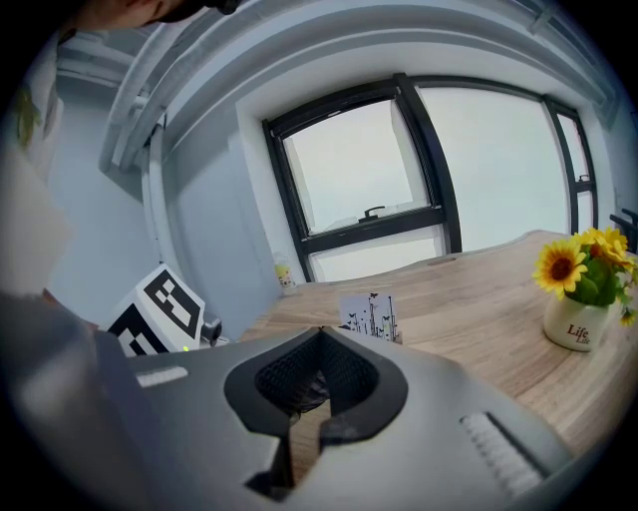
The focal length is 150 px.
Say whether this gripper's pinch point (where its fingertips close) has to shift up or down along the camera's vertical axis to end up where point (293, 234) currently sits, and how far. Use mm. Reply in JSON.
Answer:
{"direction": "up", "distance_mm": 166}

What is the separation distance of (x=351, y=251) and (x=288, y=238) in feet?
1.313

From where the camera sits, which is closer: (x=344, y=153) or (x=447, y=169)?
(x=447, y=169)

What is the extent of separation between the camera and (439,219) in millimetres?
721

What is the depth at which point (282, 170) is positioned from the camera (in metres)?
0.868

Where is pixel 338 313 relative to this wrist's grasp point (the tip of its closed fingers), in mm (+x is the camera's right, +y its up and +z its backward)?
(58, -127, -312)

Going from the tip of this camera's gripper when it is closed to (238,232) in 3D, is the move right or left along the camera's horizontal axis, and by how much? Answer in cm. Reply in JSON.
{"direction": "left", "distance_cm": 41.3}

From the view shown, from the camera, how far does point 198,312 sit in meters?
0.113

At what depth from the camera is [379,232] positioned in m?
0.839

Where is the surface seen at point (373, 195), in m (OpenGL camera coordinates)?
(0.319, 0.346, -0.854)

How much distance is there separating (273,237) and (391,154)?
830 millimetres

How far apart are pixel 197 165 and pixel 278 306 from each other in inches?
39.05

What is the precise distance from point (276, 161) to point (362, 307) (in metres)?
0.963

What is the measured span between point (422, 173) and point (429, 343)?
90.1cm

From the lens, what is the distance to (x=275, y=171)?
0.848m

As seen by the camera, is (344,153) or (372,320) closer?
(372,320)

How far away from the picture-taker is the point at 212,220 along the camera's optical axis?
2.483ft

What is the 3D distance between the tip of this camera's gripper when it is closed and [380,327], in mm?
164

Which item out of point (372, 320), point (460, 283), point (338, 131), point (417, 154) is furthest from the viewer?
point (338, 131)

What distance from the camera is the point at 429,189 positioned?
0.715 metres

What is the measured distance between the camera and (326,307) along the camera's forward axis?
0.465 metres

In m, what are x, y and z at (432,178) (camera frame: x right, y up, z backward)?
(0.618, 0.411, -0.674)

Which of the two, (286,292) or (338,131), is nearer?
(286,292)

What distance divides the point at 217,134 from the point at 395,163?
1053mm

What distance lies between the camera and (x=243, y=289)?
2.617 ft

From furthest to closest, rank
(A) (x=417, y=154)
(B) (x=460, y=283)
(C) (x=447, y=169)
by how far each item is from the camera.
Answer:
(A) (x=417, y=154)
(C) (x=447, y=169)
(B) (x=460, y=283)

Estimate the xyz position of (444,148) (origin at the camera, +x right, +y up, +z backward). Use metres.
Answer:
(0.726, 0.613, -0.631)
